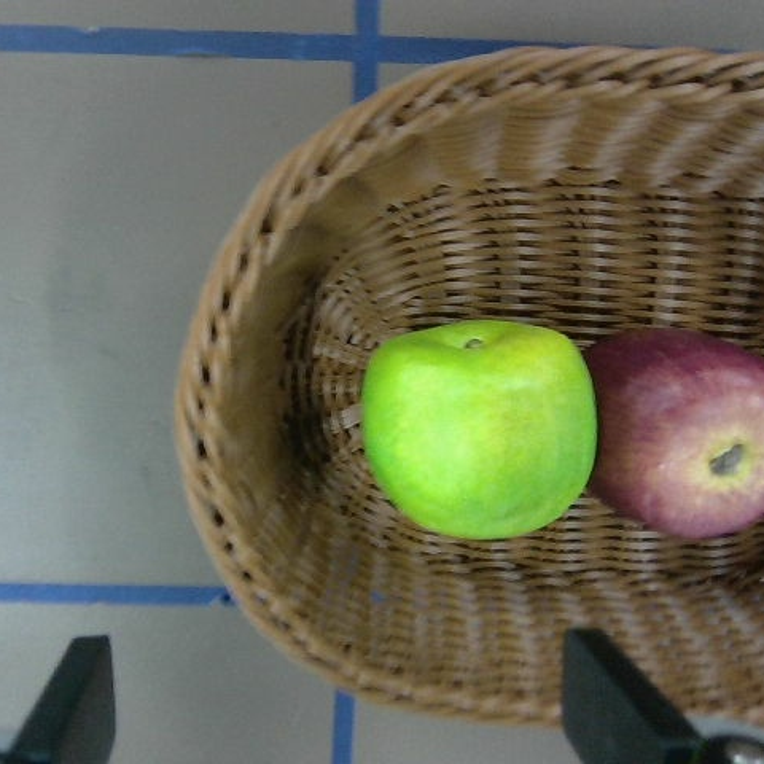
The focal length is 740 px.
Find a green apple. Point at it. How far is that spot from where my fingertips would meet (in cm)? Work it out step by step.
Where the fingertips would meet: pixel (333, 650), depth: about 16.0 cm
Green apple: pixel (478, 425), depth: about 23.4 cm
Ahead = object depth - fingertip depth = 23.4 - 16.0 = 7.4 cm
Right of the fingertips: about 5.2 cm
Down from the fingertips: about -4.5 cm
Distance = sqrt(ahead^2 + right^2 + down^2) = sqrt(7.4^2 + 5.2^2 + (-4.5)^2) = 10.1 cm
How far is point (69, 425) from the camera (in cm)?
32.1
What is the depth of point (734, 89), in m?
0.23
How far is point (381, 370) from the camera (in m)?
0.26
